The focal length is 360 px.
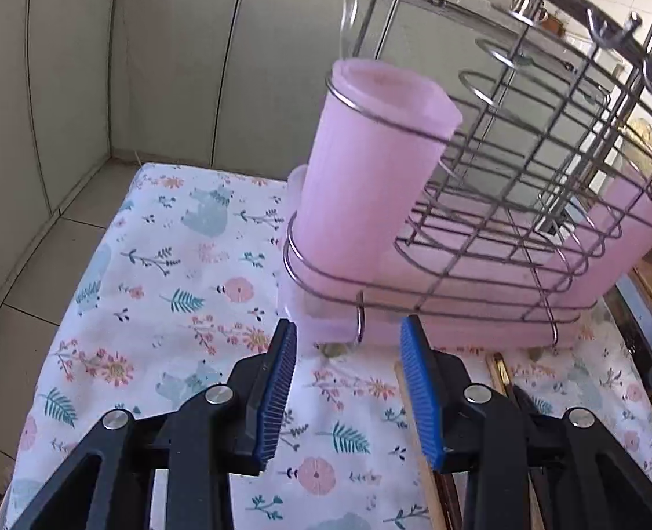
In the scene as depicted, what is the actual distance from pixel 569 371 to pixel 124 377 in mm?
359

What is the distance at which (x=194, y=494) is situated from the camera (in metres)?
0.051

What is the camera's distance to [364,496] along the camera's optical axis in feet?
0.559

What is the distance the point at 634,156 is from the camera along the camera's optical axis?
0.425 meters

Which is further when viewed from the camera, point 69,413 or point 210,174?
point 210,174

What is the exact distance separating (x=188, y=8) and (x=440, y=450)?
1023 mm

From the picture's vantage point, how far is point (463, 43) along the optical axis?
0.766 metres

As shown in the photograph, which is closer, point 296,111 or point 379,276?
point 379,276

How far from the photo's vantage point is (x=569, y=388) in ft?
0.840

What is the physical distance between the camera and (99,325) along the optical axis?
0.630 ft

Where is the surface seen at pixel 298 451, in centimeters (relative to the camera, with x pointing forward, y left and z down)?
(18.3, 1.7, 10.6)

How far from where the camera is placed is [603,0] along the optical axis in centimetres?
72.9

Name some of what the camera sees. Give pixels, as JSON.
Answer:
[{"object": "wire utensil rack", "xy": [521, 178]}, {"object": "wooden chopstick", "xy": [426, 463]}, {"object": "tiled floor", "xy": [7, 370]}]

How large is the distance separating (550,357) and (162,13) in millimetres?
1085

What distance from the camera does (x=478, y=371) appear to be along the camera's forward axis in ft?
0.816

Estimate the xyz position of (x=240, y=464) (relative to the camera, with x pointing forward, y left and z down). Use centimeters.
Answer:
(6.9, 1.9, 4.4)

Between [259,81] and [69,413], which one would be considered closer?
[69,413]

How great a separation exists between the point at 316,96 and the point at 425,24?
361 millimetres
